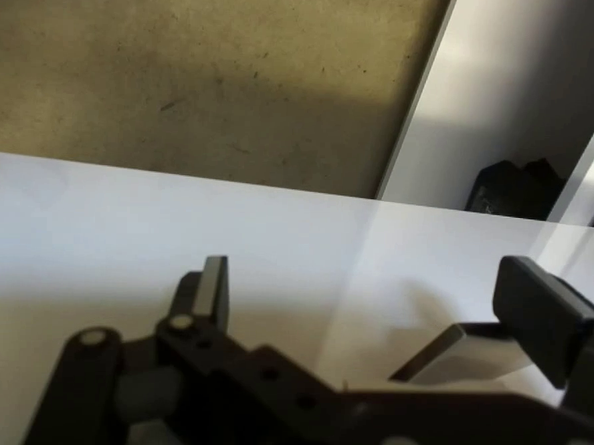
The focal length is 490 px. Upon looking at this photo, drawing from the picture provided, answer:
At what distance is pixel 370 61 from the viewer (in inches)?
39.97

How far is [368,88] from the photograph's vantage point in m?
1.041

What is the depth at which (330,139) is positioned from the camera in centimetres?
107.3

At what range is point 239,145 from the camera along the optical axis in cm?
102.2

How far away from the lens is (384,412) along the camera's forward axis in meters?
0.082

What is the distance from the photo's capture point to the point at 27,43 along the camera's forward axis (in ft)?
2.660

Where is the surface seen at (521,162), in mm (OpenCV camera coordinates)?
(466, -127, 1054)

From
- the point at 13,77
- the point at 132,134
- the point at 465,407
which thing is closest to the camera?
the point at 465,407

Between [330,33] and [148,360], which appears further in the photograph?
[330,33]

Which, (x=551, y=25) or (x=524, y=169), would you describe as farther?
(x=524, y=169)

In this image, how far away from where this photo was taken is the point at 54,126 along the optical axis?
895mm

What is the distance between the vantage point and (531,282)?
0.146 metres

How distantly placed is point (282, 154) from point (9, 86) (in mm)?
534

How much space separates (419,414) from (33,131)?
3.189 ft

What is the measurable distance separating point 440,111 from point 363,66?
0.185 metres

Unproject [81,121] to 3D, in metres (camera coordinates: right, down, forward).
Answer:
(-0.410, -0.193, 0.905)

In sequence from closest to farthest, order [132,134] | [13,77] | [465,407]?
[465,407] < [13,77] < [132,134]

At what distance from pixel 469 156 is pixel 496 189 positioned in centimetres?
9.6

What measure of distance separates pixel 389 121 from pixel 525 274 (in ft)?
3.217

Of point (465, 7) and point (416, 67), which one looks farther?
point (416, 67)

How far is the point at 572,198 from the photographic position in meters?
0.600

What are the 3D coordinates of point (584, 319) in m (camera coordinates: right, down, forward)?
(0.072, 0.024, 0.129)

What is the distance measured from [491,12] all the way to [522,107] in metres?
0.206
